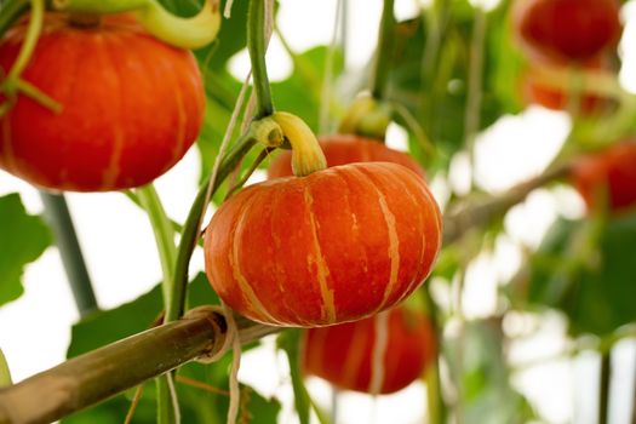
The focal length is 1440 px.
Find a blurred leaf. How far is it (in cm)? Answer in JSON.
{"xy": [131, 318], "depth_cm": 125.3}
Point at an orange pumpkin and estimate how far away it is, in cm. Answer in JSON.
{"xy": [324, 245], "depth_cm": 83.6}
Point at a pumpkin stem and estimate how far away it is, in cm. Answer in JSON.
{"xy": [301, 144], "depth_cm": 88.0}
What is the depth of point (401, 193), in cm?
85.8
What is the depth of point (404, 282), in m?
0.853
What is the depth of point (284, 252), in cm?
84.3
